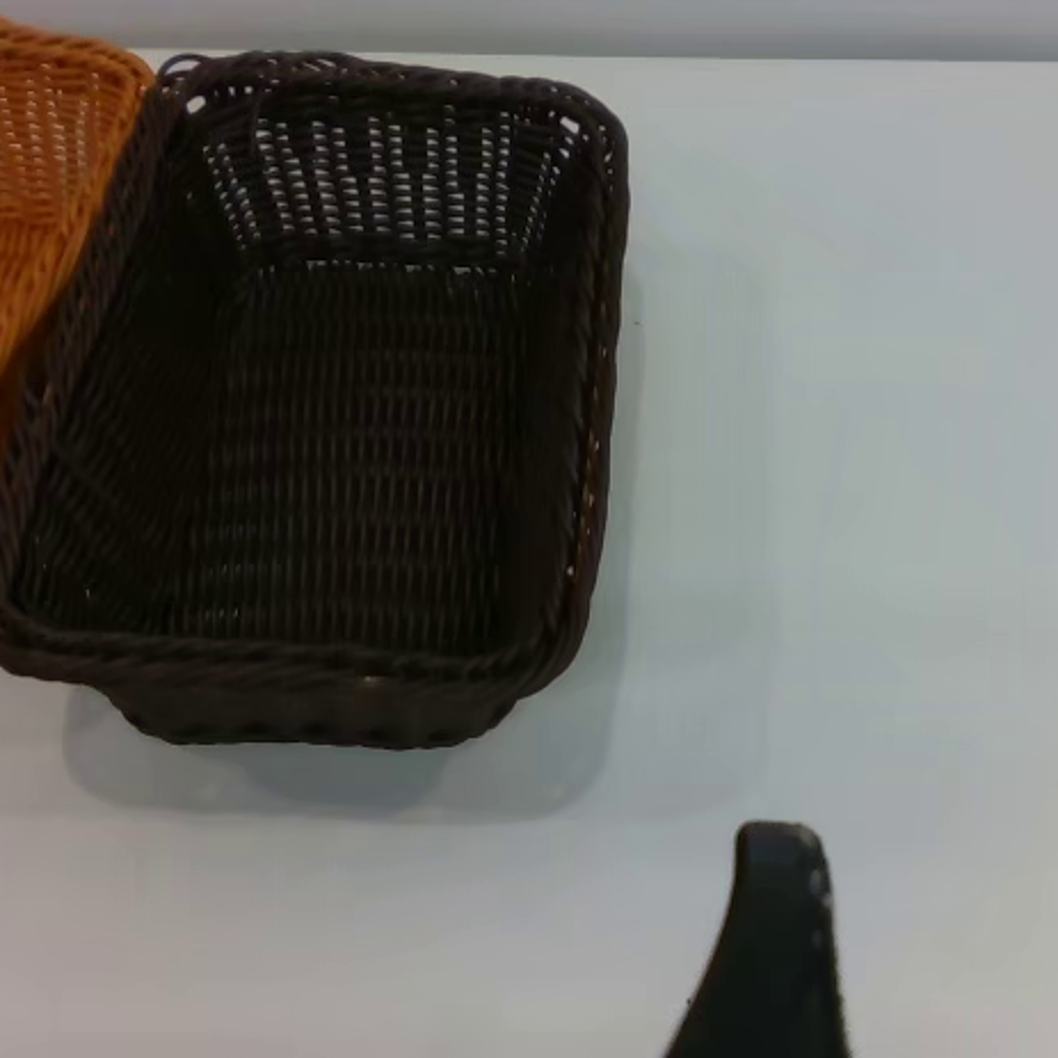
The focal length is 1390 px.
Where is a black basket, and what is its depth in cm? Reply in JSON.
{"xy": [305, 412], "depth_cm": 61.2}
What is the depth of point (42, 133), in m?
0.675
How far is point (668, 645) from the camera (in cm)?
54.9
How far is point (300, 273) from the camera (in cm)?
66.3
